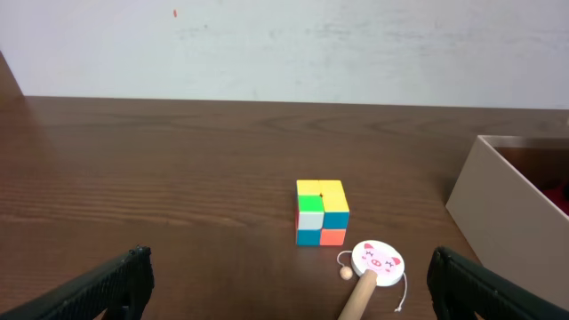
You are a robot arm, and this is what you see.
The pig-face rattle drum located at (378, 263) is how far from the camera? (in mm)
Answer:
277 mm
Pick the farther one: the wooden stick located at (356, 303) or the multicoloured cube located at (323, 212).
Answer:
the multicoloured cube
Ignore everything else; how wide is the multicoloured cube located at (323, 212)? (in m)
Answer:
0.051 m
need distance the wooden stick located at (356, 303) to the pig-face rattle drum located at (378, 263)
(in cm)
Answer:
5.0 cm
